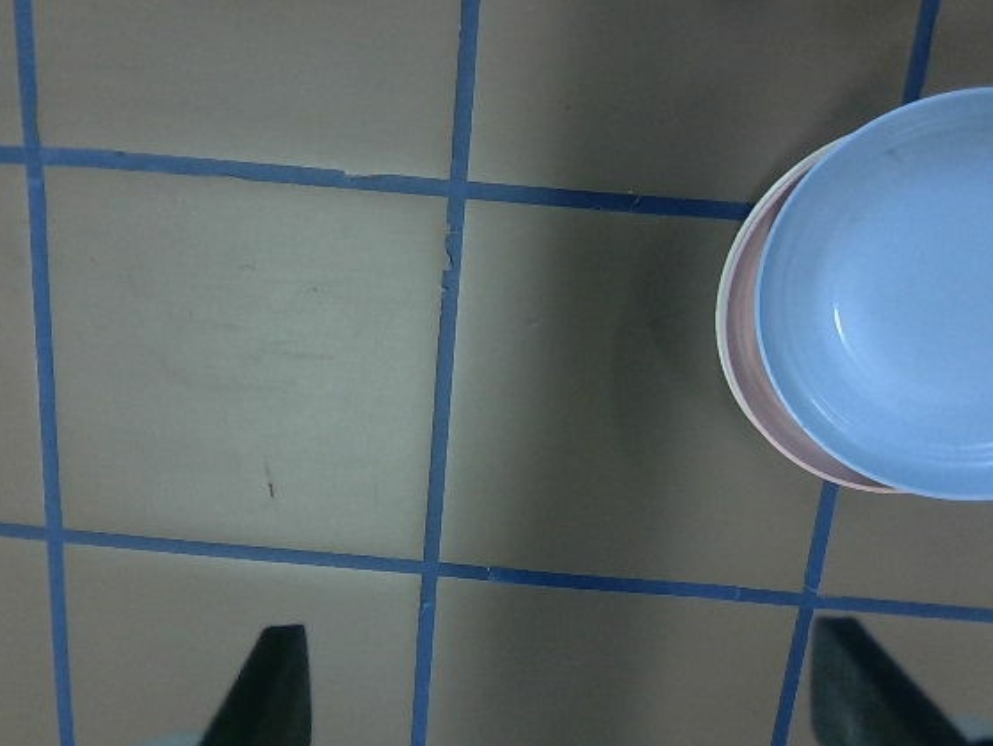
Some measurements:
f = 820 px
Is the blue plate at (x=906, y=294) positioned to the left or right of the gripper in this frame?
Answer: I'd say right.
Aligning with the pink bowl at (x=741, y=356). Lateral correction? Vertical correction? Roughly is fine.
Answer: 13 centimetres right and 2 centimetres up, then it's aligned.
Estimate the vertical offset, in the gripper's frame, from the end-effector axis to the blue plate. Roughly is fine.
Answer: You need 5 centimetres up.
In the approach direction, what's the distance between the fingertips and the pink bowl? Roughly is fine.
Answer: Something like 30 centimetres.
Would moving the gripper 20 centimetres in its pointing direction leave it still before the blue plate? (yes/no)
Answer: yes
